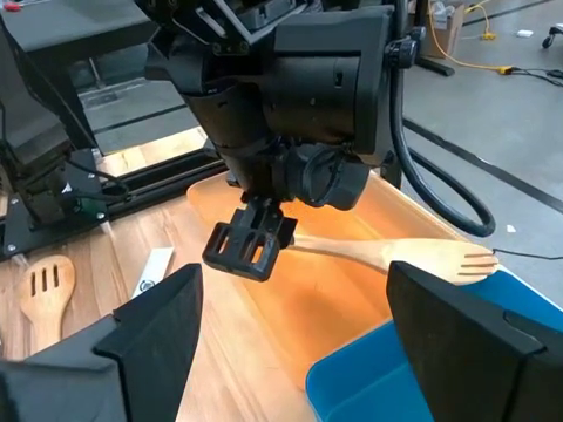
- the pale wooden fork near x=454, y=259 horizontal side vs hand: right
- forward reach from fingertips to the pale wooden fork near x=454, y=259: 18.0 cm
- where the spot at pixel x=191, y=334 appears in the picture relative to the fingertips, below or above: below
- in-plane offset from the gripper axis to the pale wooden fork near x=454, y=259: right 14.3 cm / down 9.1 cm
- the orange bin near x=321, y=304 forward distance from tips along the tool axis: 22.1 cm
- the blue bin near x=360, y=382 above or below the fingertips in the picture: below
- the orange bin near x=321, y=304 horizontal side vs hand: right
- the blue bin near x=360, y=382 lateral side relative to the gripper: right
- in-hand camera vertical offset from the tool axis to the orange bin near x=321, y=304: down 16.1 cm
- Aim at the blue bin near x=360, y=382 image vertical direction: down
